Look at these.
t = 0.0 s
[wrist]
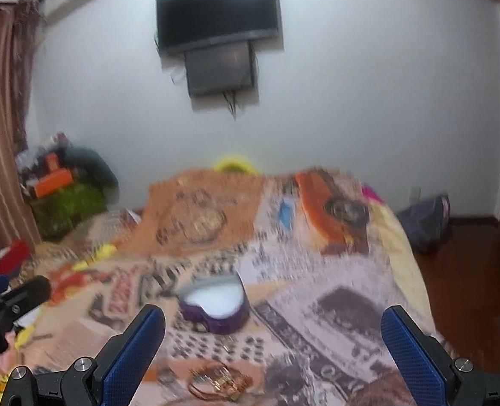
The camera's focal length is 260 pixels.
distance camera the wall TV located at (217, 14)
1.25 m
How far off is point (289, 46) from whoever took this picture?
1.34 m
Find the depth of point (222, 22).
1.27 m
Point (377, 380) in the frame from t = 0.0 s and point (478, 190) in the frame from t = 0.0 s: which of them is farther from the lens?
Point (478, 190) in the frame from t = 0.0 s
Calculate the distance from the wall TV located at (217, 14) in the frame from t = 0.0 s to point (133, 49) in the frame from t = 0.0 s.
0.61 m
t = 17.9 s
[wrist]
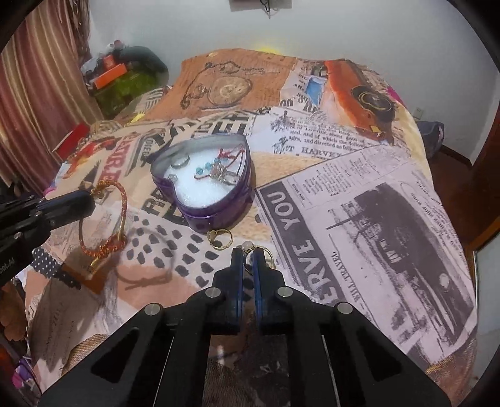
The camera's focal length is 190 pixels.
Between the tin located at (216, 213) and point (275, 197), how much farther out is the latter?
0.03 m
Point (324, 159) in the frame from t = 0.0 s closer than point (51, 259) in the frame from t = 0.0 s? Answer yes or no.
No
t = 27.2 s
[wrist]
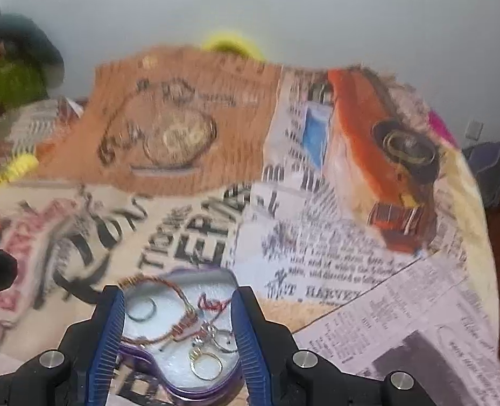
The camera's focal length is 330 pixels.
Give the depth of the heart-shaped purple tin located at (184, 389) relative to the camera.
0.17 m
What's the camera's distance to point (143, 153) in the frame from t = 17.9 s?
0.27 m
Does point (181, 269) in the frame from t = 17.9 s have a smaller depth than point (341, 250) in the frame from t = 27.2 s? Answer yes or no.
Yes
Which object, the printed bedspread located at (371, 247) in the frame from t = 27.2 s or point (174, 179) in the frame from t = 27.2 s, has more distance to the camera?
Point (174, 179) in the frame from t = 27.2 s
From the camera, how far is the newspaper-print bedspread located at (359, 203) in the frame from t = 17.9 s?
0.15 m
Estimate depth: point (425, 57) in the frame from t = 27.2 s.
1.19 m
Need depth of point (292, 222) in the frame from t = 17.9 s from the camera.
0.15 m
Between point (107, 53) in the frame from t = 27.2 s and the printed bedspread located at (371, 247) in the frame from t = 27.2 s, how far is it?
1.55 m
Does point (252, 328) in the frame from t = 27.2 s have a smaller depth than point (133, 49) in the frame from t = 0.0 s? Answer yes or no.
Yes
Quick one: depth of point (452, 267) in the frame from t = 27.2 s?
0.29 m
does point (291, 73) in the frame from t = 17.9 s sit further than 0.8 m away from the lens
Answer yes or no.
No
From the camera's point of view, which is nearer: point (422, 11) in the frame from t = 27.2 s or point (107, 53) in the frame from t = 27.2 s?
Point (422, 11) in the frame from t = 27.2 s
